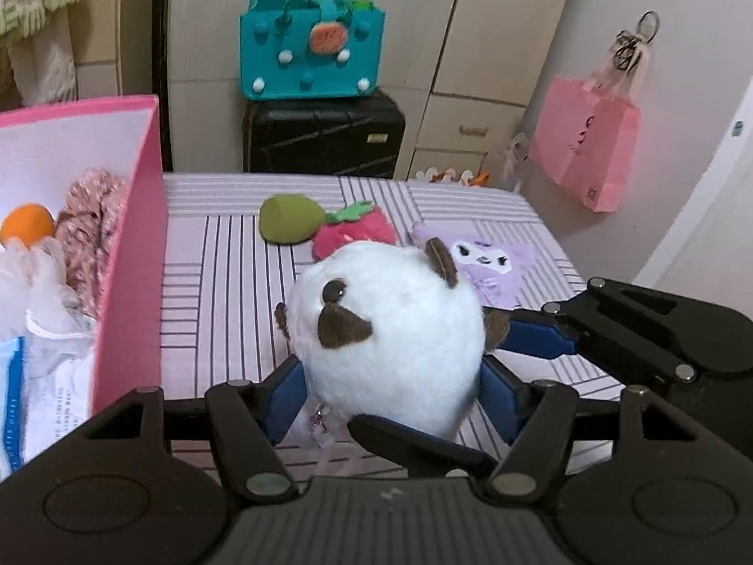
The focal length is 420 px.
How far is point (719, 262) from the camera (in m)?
0.81
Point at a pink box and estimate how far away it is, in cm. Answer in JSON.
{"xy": [131, 256], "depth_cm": 16.8}
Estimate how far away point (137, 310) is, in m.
0.17
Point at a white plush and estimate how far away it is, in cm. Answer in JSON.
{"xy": [390, 334], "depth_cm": 12.0}
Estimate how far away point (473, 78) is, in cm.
106.3
